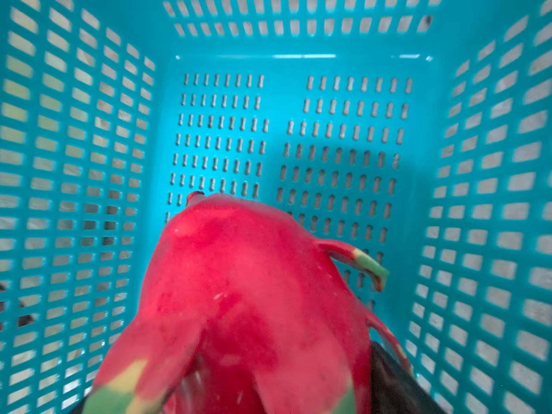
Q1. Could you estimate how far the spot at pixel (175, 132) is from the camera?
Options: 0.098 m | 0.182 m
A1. 0.182 m

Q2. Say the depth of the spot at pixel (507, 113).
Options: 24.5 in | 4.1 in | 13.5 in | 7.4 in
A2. 4.1 in

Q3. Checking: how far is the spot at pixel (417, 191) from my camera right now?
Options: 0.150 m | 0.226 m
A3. 0.150 m

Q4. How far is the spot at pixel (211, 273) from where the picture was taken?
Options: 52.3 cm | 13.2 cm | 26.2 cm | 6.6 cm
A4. 6.6 cm

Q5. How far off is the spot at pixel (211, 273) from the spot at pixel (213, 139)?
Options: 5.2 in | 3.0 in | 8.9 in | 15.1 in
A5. 5.2 in

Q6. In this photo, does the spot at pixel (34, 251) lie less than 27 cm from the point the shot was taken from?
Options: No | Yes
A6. Yes

